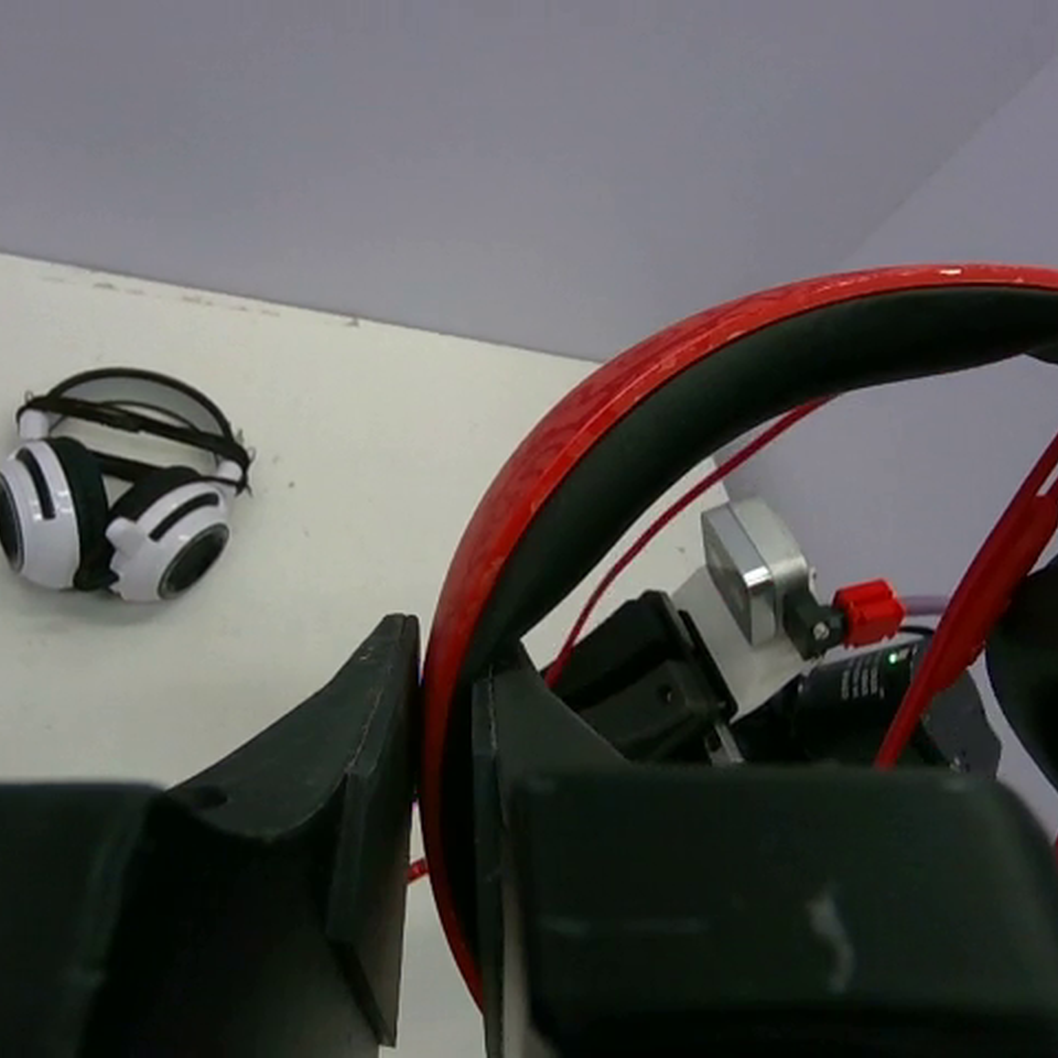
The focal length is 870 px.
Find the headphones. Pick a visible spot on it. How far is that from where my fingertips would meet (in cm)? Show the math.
Where the fingertips would meet: at (446, 634), depth ~ 14.9 cm
Headphones: at (148, 545), depth ~ 54.8 cm
Ahead = object depth - fingertip depth = 54.8 - 14.9 = 39.9 cm
Right of the fingertips ~ -20.5 cm
Down from the fingertips ~ -1.3 cm
Total distance = sqrt(ahead**2 + right**2 + down**2) = sqrt(39.9**2 + (-20.5)**2 + (-1.3)**2) = 44.9 cm
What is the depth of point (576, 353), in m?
0.99
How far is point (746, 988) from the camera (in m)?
0.03
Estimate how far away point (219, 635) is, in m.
0.63
